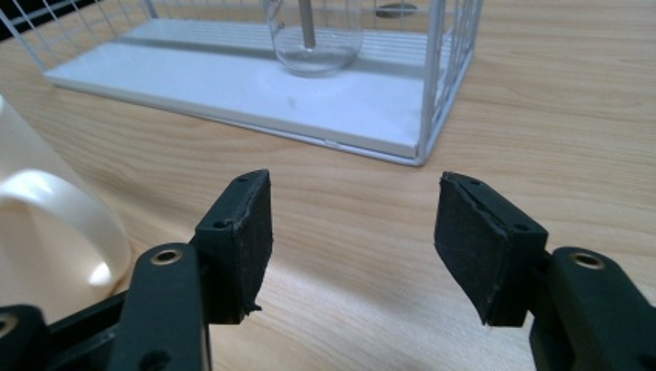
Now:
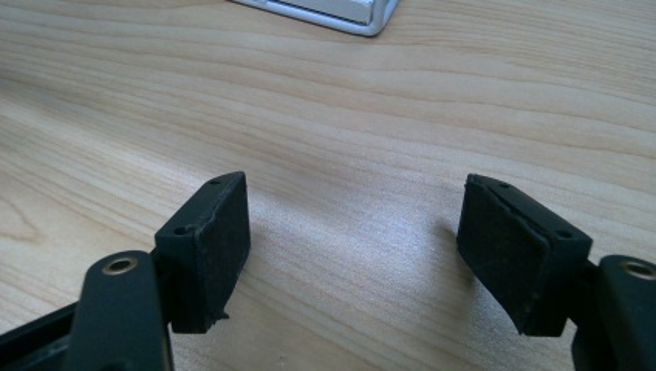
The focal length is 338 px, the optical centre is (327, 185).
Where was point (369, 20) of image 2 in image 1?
[415, 156]
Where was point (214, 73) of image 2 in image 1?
[303, 198]
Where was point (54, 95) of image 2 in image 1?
[197, 216]
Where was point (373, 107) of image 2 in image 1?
[423, 221]
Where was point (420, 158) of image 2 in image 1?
hidden
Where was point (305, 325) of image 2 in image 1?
out of view
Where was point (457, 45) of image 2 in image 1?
[486, 169]
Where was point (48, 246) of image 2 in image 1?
hidden
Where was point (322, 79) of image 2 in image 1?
[382, 200]
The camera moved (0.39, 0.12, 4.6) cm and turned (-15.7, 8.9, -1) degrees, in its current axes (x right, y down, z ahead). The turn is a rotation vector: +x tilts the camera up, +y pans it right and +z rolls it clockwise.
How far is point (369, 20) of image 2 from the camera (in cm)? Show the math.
Match in image 1: (415, 156)
Lens distortion: small
Corrected for the turn = (415, 156) rotated by (15.7, -8.9, 1) degrees = (365, 61)
Parallax in y = 61 - 20 = 41 px
Pixels from centre = 61 - 185 = -124 px
Depth = (focal length · move down - pixels from centre · move ahead) / parallax = (338 · 0.12 - (-124) · 4.6) / 41 = (40.56 - (-570.4)) / 41 = 610.96 / 41 = 14.9 cm
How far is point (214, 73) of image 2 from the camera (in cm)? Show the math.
Match in image 1: (303, 198)
Lens distortion: small
Corrected for the turn = (303, 198) rotated by (15.7, -8.9, 1) degrees = (248, 102)
Parallax in x = 248 - 214 = 34 px
Pixels from centre = 248 - 327 = -79 px
Depth = (focal length · move right - pixels from centre · move ahead) / parallax = (338 · 0.39 - (-79) · 4.6) / 34 = (131.82 - (-363.4)) / 34 = 495.22 / 34 = 14.6 cm
